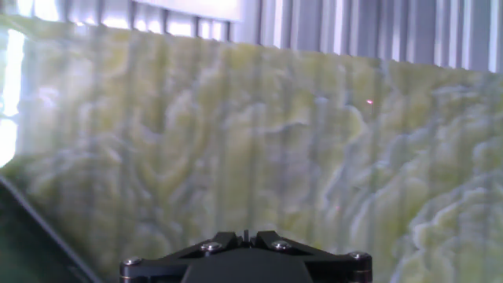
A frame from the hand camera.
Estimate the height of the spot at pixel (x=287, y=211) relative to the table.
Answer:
approx. 0.0 cm
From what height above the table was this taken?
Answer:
approx. 45.8 cm
